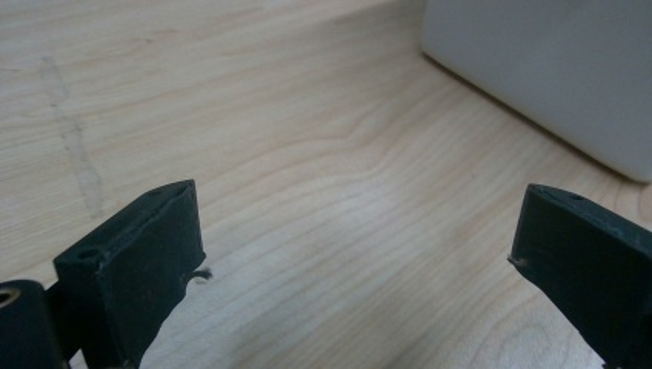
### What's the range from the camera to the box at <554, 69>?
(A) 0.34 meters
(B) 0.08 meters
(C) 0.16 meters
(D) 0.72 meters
(C)

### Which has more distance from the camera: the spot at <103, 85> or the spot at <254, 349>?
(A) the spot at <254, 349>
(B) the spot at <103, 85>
(B)

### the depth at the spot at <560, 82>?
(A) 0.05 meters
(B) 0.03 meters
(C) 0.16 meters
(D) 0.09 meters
(C)

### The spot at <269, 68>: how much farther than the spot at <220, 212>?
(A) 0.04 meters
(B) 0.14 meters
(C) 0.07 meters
(C)

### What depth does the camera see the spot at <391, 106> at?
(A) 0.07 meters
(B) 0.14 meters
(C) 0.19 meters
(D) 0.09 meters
(C)

